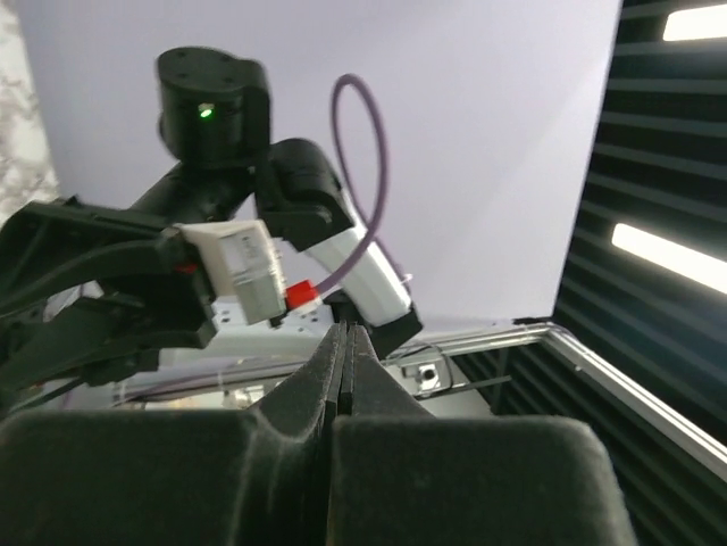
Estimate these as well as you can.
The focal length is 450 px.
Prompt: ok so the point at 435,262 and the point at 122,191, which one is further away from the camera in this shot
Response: the point at 435,262

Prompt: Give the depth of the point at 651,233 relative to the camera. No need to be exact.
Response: 2.01m

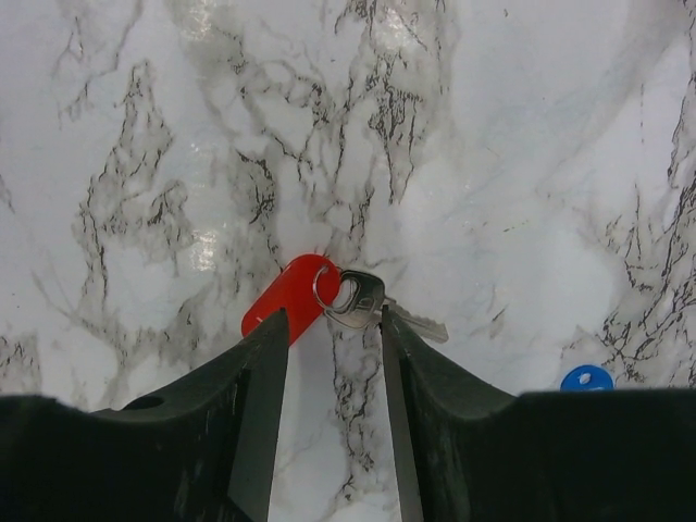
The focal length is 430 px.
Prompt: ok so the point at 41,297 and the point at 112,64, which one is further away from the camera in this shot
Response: the point at 41,297

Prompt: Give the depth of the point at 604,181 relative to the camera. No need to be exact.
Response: 0.16m

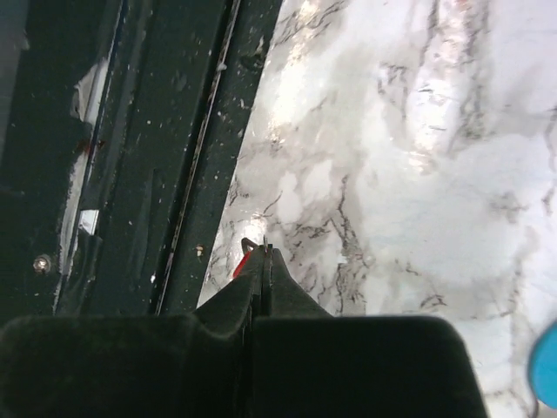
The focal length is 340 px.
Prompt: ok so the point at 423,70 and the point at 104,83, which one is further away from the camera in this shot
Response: the point at 104,83

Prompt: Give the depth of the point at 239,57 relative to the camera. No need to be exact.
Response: 0.20m

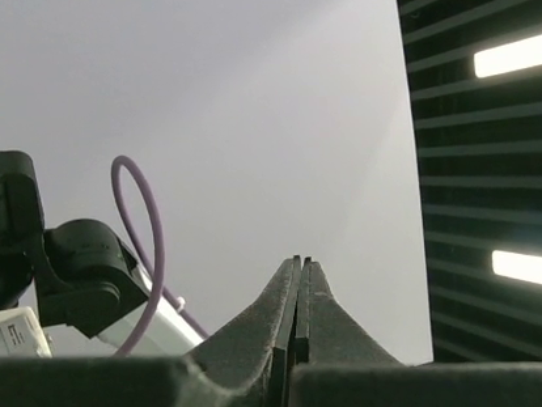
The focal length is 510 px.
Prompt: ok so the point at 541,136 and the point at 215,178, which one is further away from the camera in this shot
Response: the point at 541,136

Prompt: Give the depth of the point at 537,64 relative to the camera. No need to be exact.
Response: 1.88m

